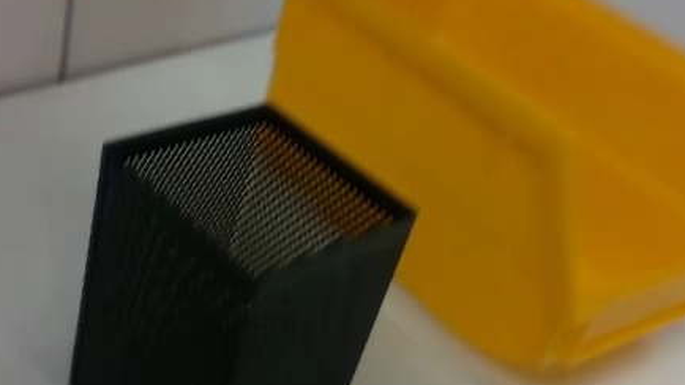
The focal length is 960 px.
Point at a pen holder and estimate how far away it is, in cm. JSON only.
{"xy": [229, 360], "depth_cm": 27.5}
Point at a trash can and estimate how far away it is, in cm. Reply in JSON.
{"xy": [529, 168], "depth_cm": 36.5}
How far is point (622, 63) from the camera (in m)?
0.470
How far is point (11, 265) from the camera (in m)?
0.394
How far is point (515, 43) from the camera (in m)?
0.517
